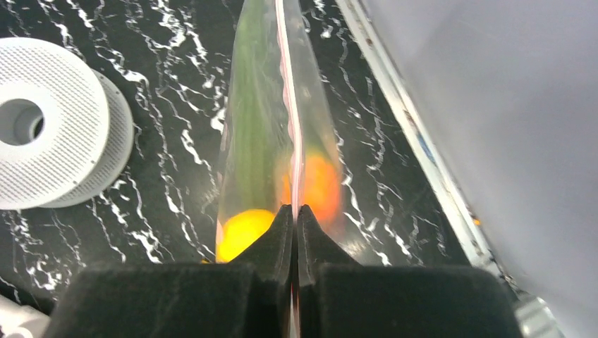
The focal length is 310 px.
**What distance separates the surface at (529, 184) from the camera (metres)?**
0.350 metres

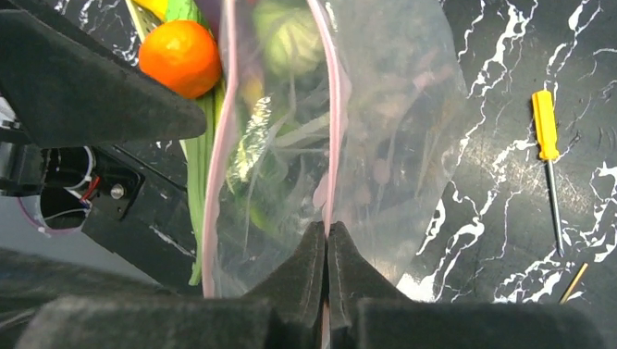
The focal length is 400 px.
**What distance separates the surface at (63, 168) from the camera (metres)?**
0.521 metres

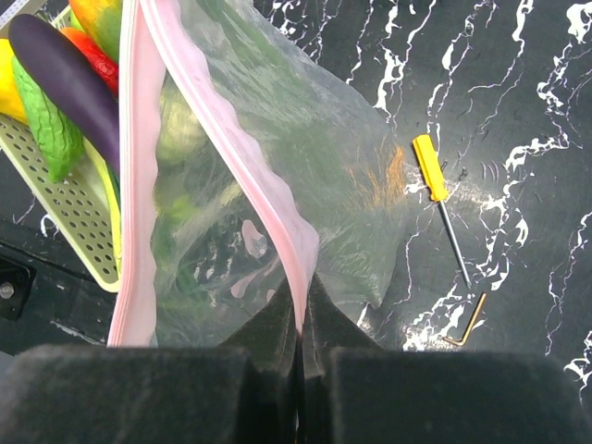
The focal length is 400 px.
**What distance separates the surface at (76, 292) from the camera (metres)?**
0.489 metres

